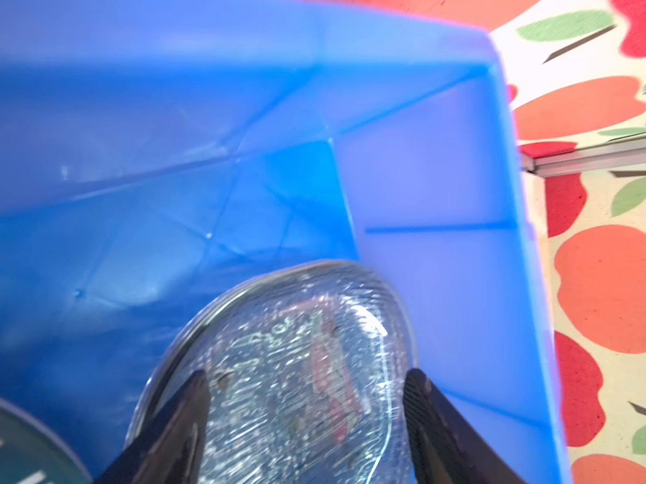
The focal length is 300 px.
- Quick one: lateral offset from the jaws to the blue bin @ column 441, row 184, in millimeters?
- It's 67 mm to the right.
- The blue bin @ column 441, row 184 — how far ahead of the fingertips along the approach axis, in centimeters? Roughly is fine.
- It's 7 cm.
